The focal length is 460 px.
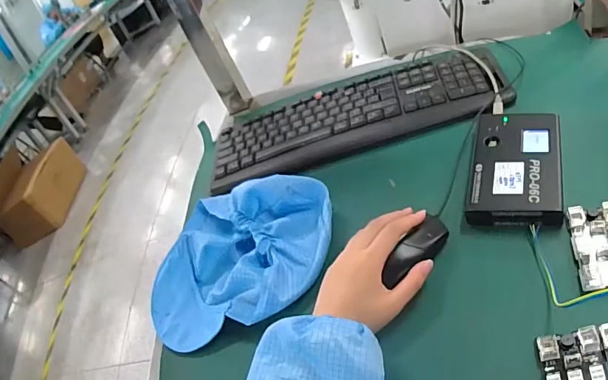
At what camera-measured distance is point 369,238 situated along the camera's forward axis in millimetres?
422

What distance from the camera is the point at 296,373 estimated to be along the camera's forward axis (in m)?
0.365

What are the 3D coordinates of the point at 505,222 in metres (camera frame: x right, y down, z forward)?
(0.200, 0.030, 0.423)

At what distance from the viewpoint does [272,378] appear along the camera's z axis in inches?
14.48

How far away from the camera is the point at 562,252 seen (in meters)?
0.381

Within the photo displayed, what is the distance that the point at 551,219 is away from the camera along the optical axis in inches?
15.60

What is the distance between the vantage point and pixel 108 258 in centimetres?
203.0

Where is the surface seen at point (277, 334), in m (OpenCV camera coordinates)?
(-0.027, 0.125, 0.392)

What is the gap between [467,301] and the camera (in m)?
0.398

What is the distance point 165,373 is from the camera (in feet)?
1.624

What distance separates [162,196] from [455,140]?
1.946 m

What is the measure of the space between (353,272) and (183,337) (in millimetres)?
238

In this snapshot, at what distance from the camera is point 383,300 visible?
15.62 inches

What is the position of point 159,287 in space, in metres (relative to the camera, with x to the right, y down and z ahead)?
(-0.190, 0.113, 0.556)
